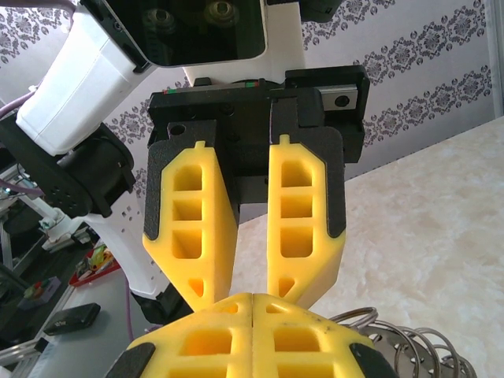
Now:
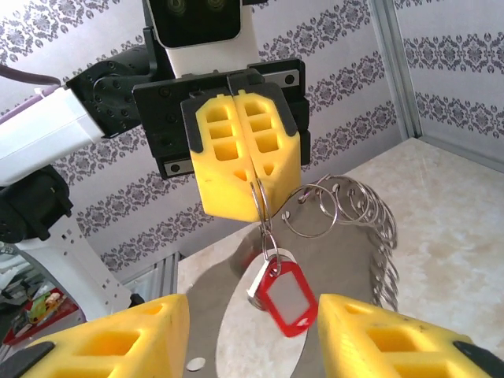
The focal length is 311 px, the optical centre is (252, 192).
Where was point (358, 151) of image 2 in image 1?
[435, 126]
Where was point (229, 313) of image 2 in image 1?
hidden
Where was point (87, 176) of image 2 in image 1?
[137, 139]
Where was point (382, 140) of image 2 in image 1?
[467, 114]
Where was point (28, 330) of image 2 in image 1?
[89, 275]
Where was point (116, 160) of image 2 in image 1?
hidden
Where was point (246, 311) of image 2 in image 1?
hidden
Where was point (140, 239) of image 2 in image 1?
hidden
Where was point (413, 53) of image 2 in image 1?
out of view
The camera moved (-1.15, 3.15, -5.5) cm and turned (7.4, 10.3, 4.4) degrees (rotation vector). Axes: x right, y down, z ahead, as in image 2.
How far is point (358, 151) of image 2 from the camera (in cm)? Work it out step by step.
In image 1: (435, 126)
Lens distortion: small
With the camera's turn undone = (435, 126) rotated by (-7.4, -10.3, -4.4) degrees = (360, 160)
Parallax in y = 160 − 151 = 9 px, too small to triangulate
Depth ≈ 85.8 cm
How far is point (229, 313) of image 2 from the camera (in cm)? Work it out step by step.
In image 1: hidden, so can't triangulate
Depth ≈ 60.0 cm
